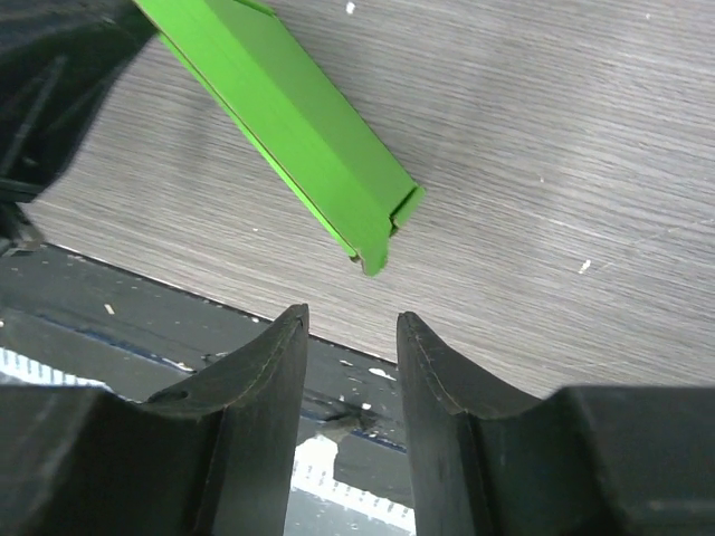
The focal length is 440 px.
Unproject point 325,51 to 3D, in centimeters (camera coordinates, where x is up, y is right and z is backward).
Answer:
(11.5, -1.8, -23.3)

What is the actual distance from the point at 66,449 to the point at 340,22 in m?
0.241

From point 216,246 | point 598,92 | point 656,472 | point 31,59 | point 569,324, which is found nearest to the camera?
point 656,472

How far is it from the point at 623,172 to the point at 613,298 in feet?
0.226

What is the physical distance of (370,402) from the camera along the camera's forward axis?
0.294 metres

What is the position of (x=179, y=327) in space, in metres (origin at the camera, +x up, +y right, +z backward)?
(-0.042, -0.127, -0.307)

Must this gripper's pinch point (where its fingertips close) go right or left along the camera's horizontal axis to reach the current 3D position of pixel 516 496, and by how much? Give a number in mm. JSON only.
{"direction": "right", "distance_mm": 20}

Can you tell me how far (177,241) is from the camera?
288mm

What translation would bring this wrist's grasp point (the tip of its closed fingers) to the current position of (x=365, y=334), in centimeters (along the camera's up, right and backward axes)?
(-2.5, 0.7, -13.0)

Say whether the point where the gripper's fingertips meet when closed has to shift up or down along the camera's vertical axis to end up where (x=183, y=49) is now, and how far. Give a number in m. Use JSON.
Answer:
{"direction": "up", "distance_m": 0.101}

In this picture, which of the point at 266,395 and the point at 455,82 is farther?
the point at 455,82

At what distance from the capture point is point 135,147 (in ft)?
0.896

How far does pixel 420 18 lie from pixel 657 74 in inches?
4.58

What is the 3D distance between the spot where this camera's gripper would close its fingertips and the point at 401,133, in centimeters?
12.9

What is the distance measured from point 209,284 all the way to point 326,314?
0.270 ft

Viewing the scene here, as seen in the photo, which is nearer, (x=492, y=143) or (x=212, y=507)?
(x=212, y=507)

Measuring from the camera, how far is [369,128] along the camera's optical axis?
9.32 inches

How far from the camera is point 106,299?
0.314 m

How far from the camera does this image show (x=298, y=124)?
6.51 inches

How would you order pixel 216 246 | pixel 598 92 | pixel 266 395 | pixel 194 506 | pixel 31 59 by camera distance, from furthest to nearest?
pixel 216 246 → pixel 598 92 → pixel 31 59 → pixel 266 395 → pixel 194 506

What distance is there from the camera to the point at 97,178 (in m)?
0.286

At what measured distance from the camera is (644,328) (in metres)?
0.242

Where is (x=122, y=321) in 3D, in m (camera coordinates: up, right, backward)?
(-0.039, -0.172, -0.316)

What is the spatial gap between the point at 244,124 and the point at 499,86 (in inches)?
5.17

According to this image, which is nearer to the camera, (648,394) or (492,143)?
(648,394)

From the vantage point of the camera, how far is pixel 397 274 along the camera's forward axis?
0.263 metres

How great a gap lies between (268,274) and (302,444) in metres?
0.129
